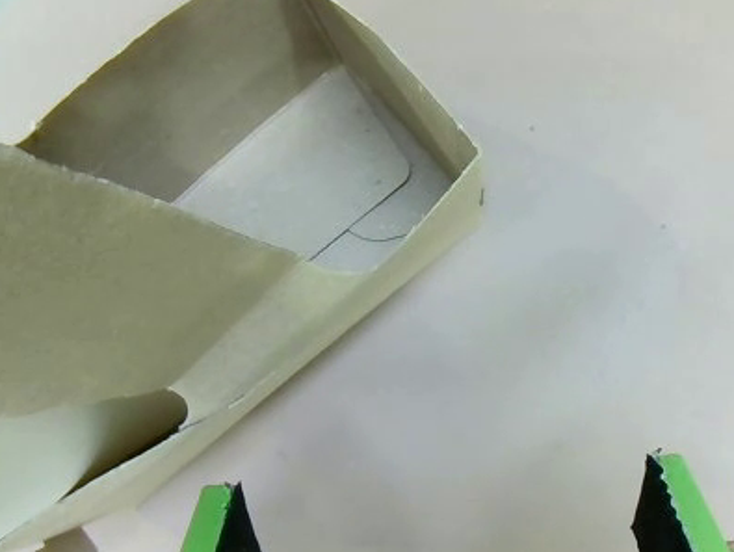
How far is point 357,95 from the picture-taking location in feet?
0.83

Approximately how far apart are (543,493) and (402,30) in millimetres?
182

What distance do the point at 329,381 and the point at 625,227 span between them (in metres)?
0.12

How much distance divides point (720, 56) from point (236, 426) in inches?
9.27

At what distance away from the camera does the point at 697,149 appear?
226 mm

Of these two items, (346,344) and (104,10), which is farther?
(104,10)

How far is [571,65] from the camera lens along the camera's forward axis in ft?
0.78

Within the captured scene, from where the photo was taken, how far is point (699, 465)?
21.3 centimetres

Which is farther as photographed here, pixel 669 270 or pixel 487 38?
pixel 487 38

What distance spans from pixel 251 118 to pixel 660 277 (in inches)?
6.40

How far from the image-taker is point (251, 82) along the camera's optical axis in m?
0.23

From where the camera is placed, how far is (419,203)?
244 millimetres

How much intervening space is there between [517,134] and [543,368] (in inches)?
3.37

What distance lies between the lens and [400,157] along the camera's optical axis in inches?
9.74

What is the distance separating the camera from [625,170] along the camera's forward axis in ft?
0.76

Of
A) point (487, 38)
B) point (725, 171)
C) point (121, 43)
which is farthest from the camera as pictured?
point (121, 43)

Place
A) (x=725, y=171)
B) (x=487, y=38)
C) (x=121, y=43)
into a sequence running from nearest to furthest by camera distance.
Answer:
(x=725, y=171) → (x=487, y=38) → (x=121, y=43)

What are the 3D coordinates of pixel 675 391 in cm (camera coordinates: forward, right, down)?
(21.8, 10.9, 4.0)

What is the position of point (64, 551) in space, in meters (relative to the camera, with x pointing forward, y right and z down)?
(0.259, -0.135, 0.118)

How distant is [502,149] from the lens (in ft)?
0.79

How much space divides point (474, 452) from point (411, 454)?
2.3cm

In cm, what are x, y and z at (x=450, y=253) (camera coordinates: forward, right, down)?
(24.0, 3.0, -0.8)
